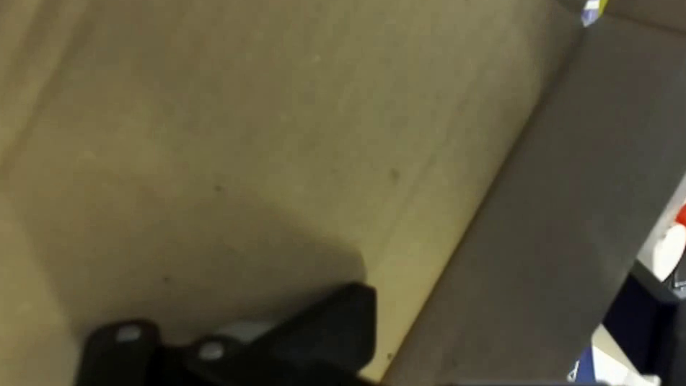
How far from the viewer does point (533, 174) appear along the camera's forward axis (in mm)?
162

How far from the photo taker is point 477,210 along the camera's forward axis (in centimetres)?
17.2

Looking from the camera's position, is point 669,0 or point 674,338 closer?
point 674,338

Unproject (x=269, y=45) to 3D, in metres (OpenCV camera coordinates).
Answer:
(-0.017, -0.034, 0.122)

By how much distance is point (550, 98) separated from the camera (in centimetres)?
16.5

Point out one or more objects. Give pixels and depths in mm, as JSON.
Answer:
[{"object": "folded edge strip", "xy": [548, 218], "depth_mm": 157}, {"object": "broad brown panel", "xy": [260, 123], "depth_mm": 128}]

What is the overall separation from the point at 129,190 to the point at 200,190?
15 millimetres

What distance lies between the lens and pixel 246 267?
0.139 m

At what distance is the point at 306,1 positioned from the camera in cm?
12.3

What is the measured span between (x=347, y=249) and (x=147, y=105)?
67 mm

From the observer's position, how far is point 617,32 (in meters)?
0.156

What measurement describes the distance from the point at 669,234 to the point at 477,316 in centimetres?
17.2

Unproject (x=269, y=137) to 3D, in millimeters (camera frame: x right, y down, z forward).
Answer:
(-18, -13, 130)

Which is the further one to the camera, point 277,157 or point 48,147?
point 277,157

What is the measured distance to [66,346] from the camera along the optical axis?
0.124 m

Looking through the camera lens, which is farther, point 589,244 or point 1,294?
point 589,244

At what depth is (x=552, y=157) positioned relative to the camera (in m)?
0.160

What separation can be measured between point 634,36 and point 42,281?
167 millimetres
